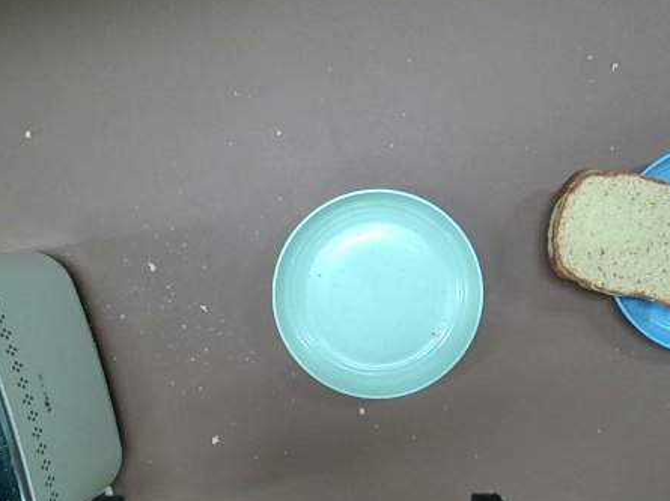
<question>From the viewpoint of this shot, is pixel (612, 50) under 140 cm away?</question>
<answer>Yep</answer>
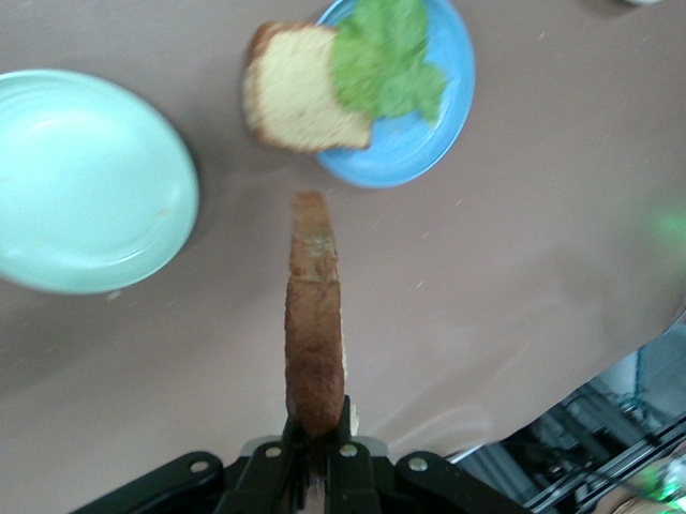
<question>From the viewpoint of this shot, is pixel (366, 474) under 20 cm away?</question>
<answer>Yep</answer>
